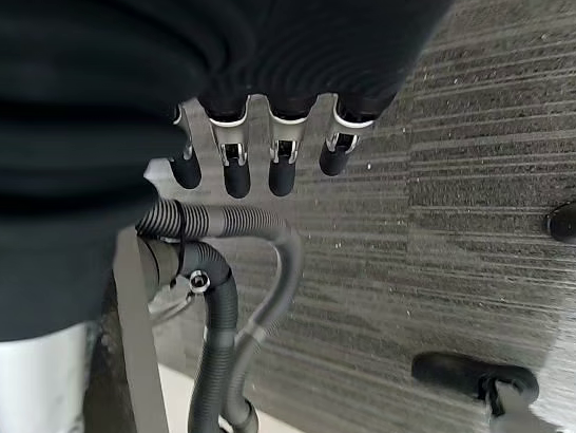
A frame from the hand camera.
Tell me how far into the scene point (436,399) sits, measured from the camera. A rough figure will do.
The camera is 27 inches from point (436,399).
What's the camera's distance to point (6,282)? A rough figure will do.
That's 2 inches.
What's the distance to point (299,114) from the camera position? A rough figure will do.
I'd say 6 inches.
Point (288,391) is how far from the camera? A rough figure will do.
Close to 34 inches.
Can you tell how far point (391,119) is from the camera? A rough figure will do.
Roughly 24 inches from the viewpoint.
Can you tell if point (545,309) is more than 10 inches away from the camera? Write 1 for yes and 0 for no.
1
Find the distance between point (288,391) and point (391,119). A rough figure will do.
They're about 28 inches apart.
